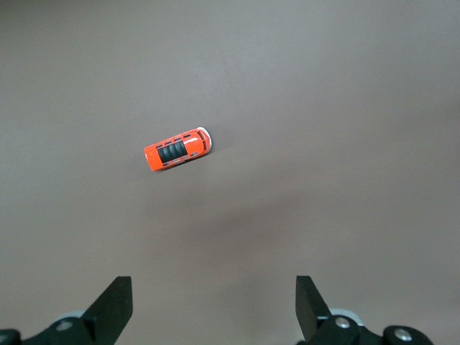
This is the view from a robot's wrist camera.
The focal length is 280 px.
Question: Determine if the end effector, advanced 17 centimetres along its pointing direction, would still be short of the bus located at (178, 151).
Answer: Yes

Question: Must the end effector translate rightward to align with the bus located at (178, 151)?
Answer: No

